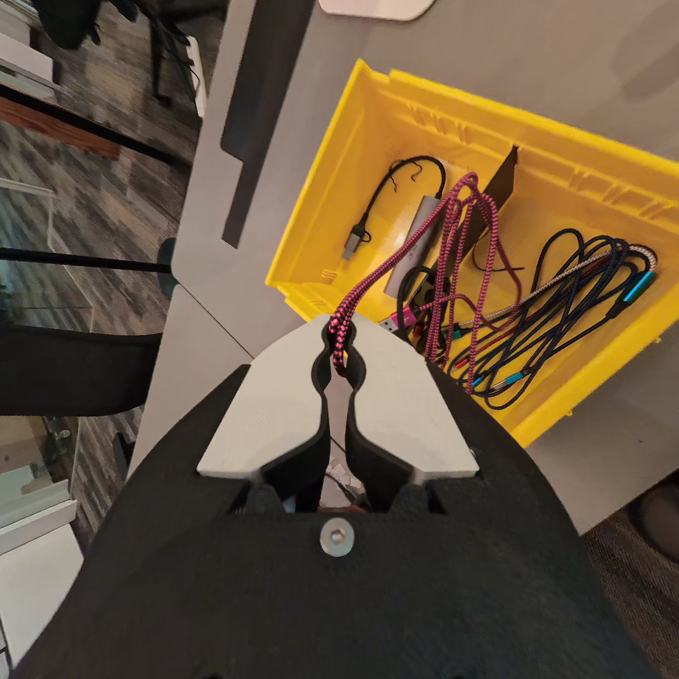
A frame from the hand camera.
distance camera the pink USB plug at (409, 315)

0.237 m, roughly.

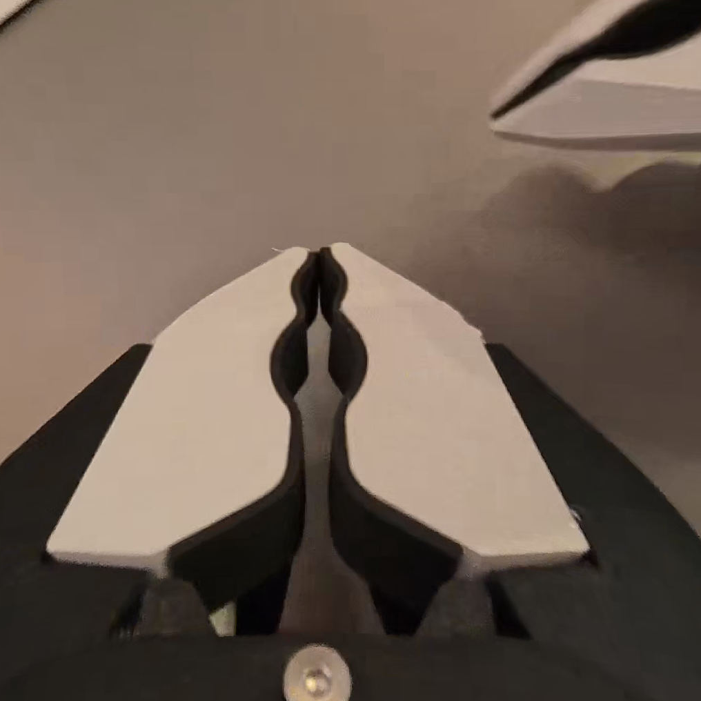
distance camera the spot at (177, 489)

0.071 m, roughly.

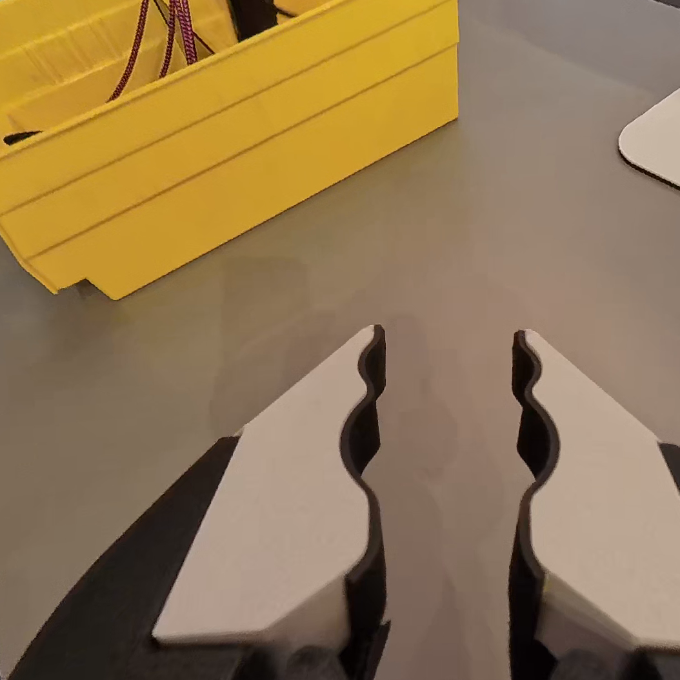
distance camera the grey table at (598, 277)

0.260 m, roughly.

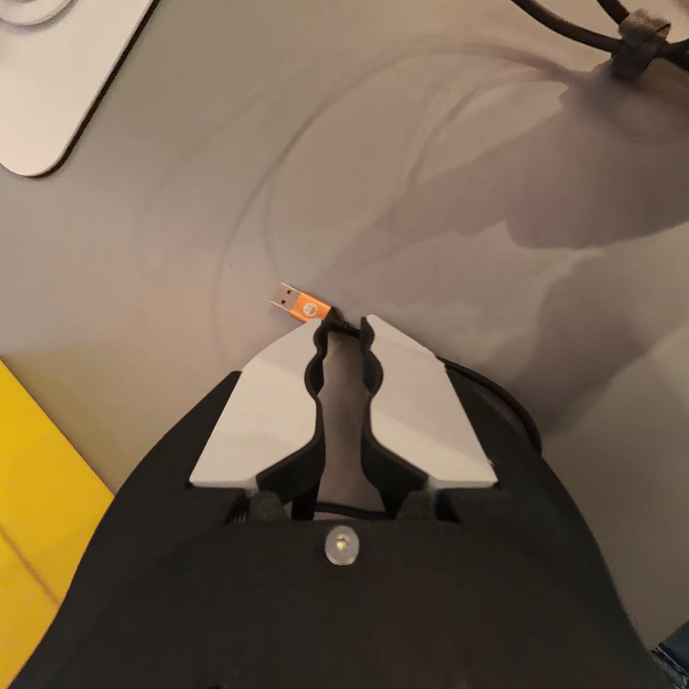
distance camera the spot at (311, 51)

0.153 m, roughly.

